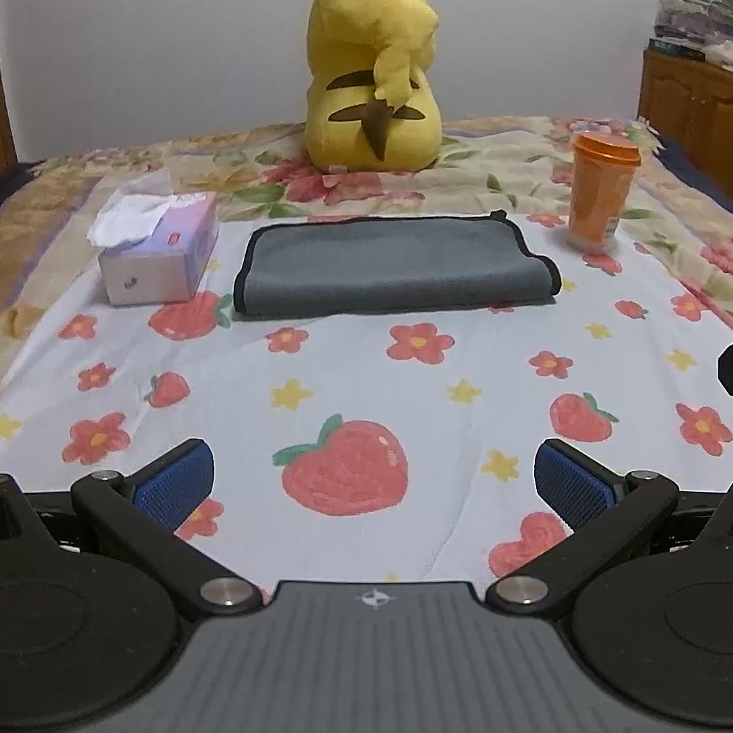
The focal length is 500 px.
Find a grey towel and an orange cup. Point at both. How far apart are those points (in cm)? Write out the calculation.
Grey towel: at (397, 265), depth ≈ 48.2 cm
Orange cup: at (602, 192), depth ≈ 50.6 cm
Offset in the image plane ≈ 24.9 cm
Depth offset = 50.6 - 48.2 = 2.4 cm
Total distance = sqrt(offset in the image plane^2 + depth offset^2) = sqrt(24.9^2 + 2.4^2) = 25.0 cm
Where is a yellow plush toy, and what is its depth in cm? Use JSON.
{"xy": [373, 64], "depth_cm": 71.4}
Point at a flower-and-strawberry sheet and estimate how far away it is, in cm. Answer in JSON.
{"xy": [347, 394], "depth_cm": 35.4}
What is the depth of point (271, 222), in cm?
61.2
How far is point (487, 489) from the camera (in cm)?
28.6
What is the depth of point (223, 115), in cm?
163.2
